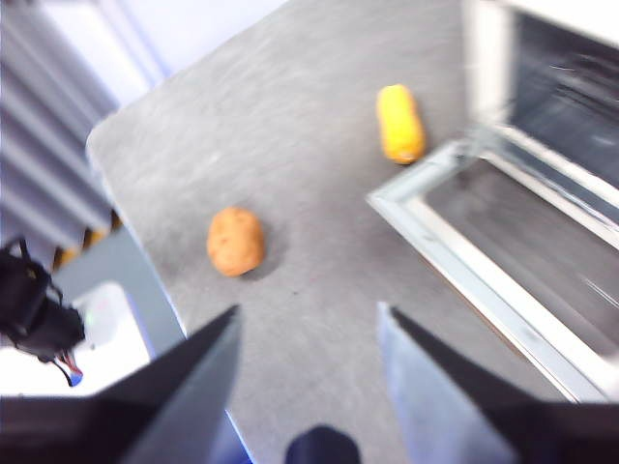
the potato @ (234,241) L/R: left
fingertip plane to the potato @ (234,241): 0.329 metres
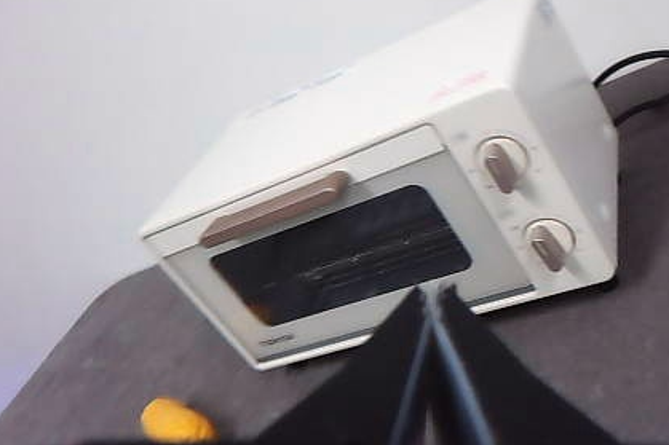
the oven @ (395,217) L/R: left
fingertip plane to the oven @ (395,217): 0.387 metres
